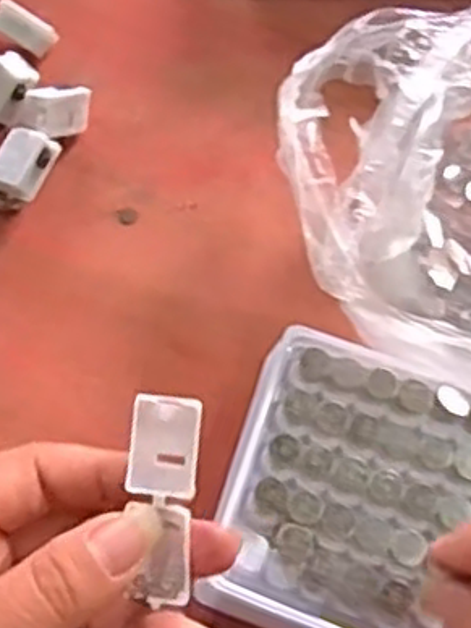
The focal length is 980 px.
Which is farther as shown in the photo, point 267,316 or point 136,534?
point 267,316

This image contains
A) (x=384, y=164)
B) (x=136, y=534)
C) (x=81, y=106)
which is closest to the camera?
(x=136, y=534)

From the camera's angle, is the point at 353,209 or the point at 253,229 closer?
the point at 353,209

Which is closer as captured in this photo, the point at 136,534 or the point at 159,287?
the point at 136,534

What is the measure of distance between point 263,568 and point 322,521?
2.5 cm

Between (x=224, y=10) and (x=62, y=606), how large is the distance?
28.6 centimetres

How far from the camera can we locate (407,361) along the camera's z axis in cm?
35.3

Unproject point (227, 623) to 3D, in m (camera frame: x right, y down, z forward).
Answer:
(-0.004, 0.106, 0.351)

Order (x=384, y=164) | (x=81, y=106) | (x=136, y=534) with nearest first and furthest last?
(x=136, y=534), (x=384, y=164), (x=81, y=106)

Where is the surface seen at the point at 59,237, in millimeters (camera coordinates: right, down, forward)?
(-72, -31, 394)

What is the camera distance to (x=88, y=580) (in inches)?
10.29

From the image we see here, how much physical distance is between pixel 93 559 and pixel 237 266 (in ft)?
0.526

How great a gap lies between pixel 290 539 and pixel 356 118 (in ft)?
0.532

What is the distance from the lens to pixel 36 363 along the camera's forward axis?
37.5 cm

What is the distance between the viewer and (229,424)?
0.364 metres

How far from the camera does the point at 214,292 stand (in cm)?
38.9

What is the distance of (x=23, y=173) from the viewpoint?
379mm

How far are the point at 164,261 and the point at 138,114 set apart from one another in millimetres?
71

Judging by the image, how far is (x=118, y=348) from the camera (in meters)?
0.376

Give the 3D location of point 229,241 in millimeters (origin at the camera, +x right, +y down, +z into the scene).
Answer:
(-3, -30, 399)

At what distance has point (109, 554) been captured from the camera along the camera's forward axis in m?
0.268

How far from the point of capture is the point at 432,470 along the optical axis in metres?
0.345

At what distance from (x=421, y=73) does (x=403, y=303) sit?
0.284ft
